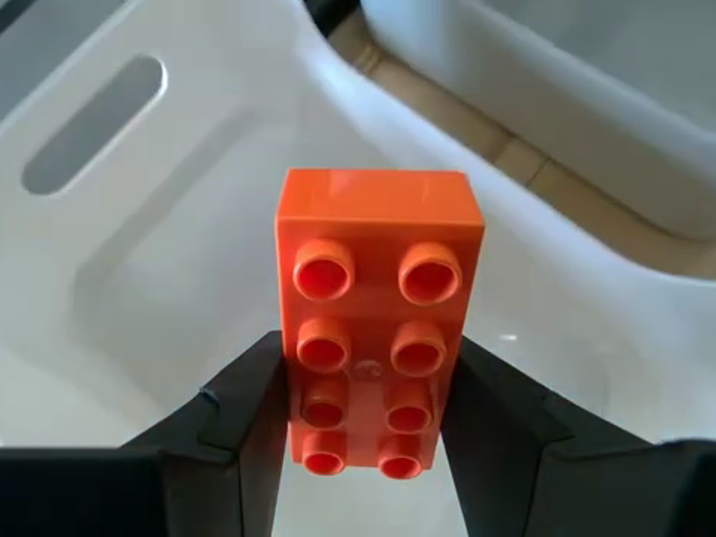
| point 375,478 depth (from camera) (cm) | 17.0 |
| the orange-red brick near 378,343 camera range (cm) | 8.7 |
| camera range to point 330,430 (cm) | 9.7 |
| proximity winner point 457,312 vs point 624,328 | point 457,312 |
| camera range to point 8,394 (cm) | 12.0 |
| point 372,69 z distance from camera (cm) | 21.3 |
